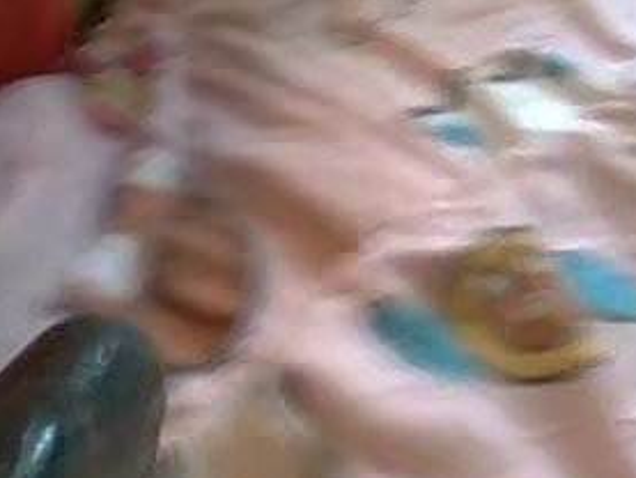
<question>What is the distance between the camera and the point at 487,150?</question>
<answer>55.5 cm</answer>
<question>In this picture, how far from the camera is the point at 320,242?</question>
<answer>47.7 cm</answer>
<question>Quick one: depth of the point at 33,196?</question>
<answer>44.0 cm</answer>
